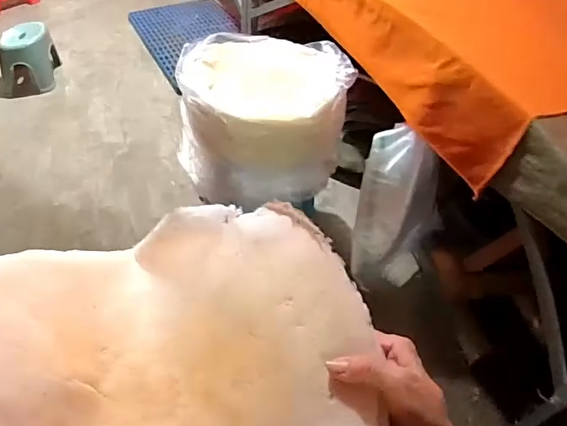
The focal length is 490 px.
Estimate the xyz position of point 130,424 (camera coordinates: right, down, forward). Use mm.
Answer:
(-118, 173, 355)

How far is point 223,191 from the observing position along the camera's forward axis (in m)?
1.443

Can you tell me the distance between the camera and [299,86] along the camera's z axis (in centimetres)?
127.0

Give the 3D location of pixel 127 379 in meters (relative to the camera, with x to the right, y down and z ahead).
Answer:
(-0.130, 0.145, 0.388)

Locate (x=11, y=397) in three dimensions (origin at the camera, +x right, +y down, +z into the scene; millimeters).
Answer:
(-175, 125, 269)

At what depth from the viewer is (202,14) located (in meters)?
2.845

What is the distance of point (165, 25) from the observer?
107.03 inches

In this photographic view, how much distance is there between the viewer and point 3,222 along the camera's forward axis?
1620 mm

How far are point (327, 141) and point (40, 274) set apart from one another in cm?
106.8

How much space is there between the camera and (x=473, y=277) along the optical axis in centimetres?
168.8

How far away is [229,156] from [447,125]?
0.585 m

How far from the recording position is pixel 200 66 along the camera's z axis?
127.6 centimetres

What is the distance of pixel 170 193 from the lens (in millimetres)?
1830

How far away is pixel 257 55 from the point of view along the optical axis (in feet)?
4.386

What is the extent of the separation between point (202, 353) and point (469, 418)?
1.343m

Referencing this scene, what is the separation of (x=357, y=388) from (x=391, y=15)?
1214 mm
